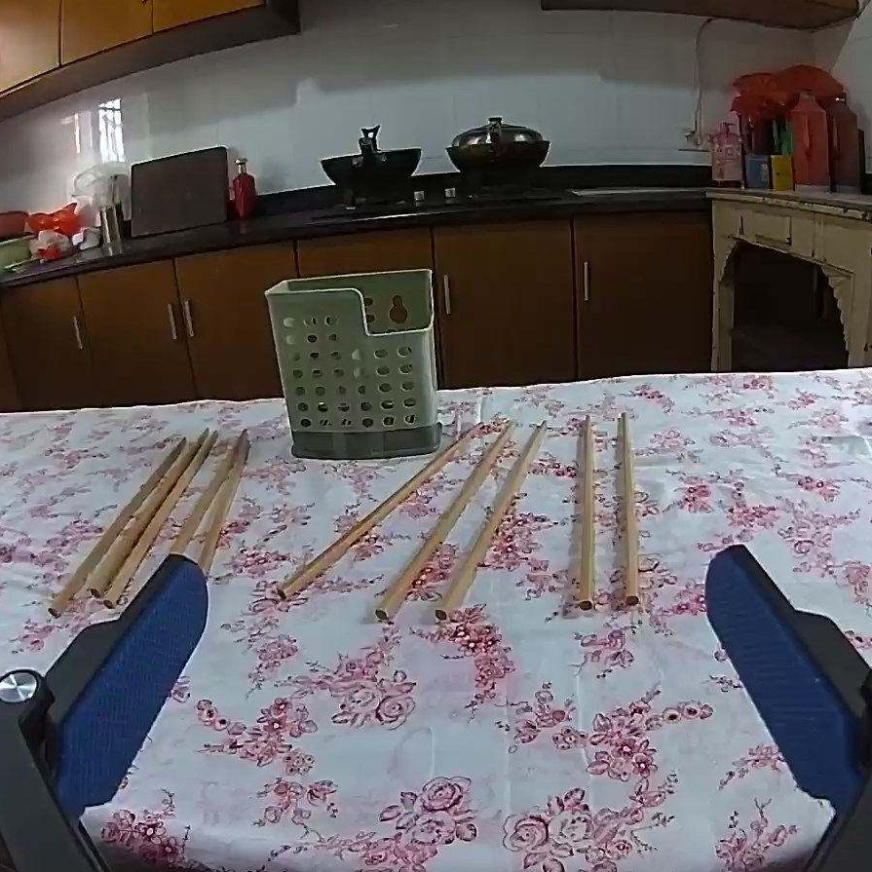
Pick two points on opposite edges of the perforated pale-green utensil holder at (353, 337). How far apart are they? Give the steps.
Actual size: about 12.6 cm
Opposite edges: (281, 371), (435, 361)
Apparent size = sqrt((435 - 281)^2 + (371 - 361)^2) = 154 px
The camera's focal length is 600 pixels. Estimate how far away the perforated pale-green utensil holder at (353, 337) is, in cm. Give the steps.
Depth = focal length * actual size / apparent size = 600 * 12.6 / 154 = 49.1 cm
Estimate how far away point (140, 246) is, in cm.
168.1
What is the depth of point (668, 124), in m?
1.967
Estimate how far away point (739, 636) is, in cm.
9.3
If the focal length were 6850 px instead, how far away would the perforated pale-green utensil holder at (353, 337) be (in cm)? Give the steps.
Depth = focal length * actual size / apparent size = 6850 * 12.6 / 154 = 560.5 cm
